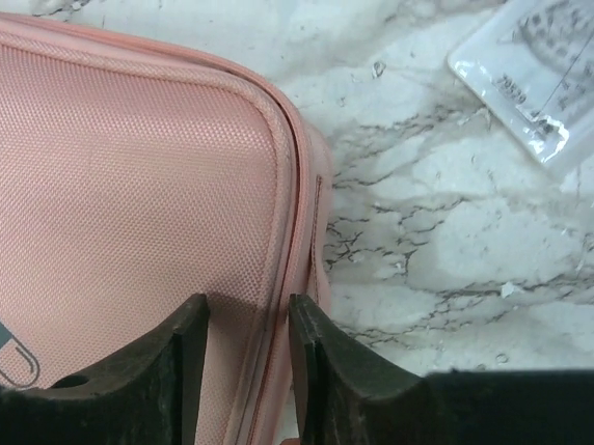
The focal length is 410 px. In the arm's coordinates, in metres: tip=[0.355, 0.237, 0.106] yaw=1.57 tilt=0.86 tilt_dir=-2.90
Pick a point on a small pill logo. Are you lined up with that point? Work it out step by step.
Small pill logo: pixel (7, 355)
Spot straight below the gripper: (248, 300)
Error right in the picture ≈ -0.096 m
Error up in the picture ≈ -0.023 m
Picture right, in the arm's axes = (cos(yaw), sin(yaw)) = (cos(1.57), sin(1.57)) = (0.001, 1.000)
Picture up, in the arm's axes = (-sin(yaw), cos(yaw)) = (-1.000, 0.001)
Move = error right × picture right + error up × picture up = -0.096 × (0.001, 1.000) + (-0.023) × (-1.000, 0.001) = (0.023, -0.096) m
Target = tip + move = (0.355, 0.237) + (0.023, -0.096) = (0.378, 0.141) m
Distance to move = √(0.023² + (-0.096)²) = 0.099 m
Lined up (within 0.02 m)? 0.099 ≥ 0.02, so no
